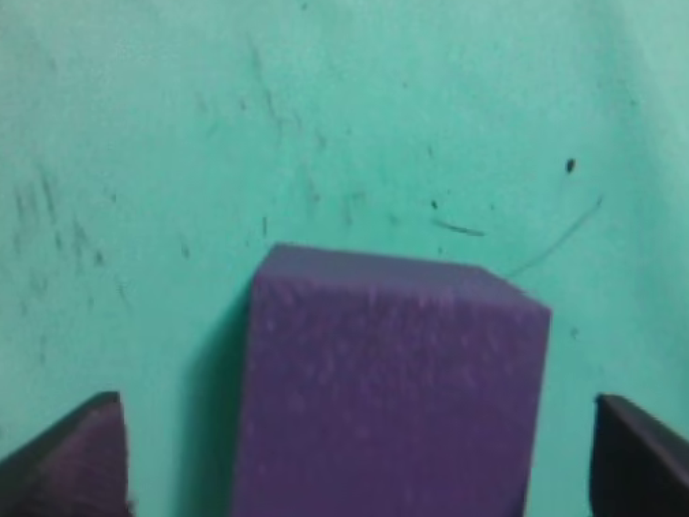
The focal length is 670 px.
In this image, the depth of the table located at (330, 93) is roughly 0.170 meters.
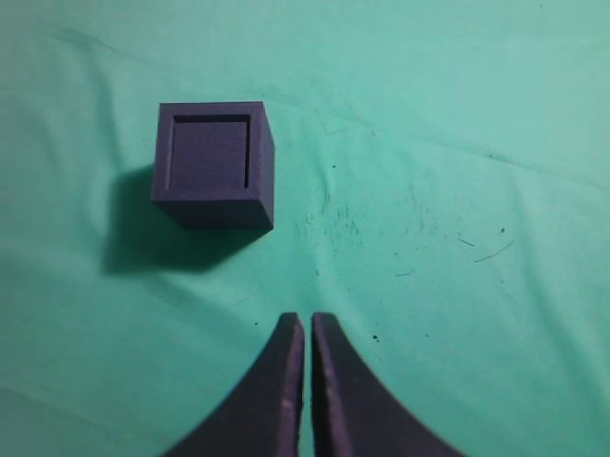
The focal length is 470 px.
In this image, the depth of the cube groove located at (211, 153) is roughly 0.356 meters.
